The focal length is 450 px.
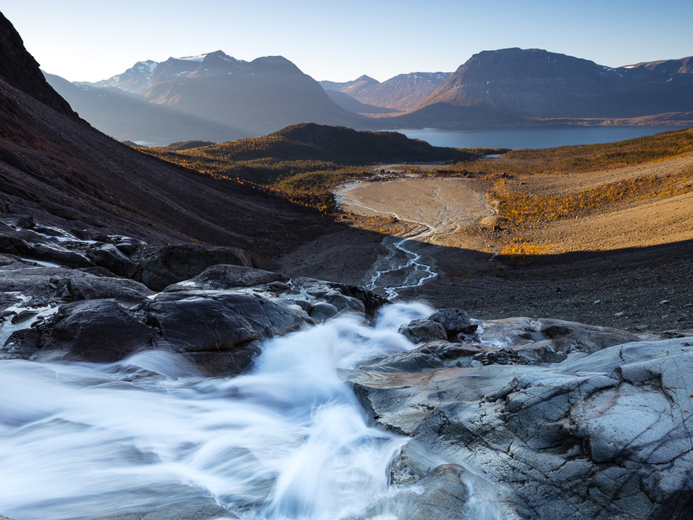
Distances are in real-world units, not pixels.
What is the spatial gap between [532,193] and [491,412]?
40974mm

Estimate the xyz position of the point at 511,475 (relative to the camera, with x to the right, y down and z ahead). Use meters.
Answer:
(1.64, 2.18, 4.63)

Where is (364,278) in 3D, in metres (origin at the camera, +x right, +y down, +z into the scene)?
(0.82, 0.96, 22.25)

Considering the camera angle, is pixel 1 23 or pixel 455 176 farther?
pixel 455 176

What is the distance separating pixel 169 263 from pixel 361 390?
8927 mm

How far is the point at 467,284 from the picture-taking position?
19.9m

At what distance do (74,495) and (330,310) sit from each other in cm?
771

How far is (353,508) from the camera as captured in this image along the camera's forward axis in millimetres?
4674

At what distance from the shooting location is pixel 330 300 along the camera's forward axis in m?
12.7

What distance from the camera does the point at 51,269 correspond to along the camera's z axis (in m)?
9.65

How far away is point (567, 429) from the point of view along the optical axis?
15.4 ft

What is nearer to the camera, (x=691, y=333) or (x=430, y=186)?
(x=691, y=333)

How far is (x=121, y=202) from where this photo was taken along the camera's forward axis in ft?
78.4

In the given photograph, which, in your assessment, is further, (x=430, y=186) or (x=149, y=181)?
(x=430, y=186)

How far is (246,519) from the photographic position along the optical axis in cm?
452

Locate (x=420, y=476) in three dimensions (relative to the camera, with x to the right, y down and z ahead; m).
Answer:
(0.77, 2.31, 4.81)

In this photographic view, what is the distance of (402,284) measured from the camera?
20951 millimetres

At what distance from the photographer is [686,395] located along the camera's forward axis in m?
4.54

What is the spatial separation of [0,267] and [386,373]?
28.4 feet

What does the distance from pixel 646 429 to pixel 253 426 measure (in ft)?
16.6

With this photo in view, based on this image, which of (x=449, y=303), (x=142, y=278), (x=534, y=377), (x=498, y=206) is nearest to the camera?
(x=534, y=377)

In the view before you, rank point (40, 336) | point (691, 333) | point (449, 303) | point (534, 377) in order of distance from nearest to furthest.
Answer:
point (534, 377), point (40, 336), point (691, 333), point (449, 303)

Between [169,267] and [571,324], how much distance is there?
11.0m
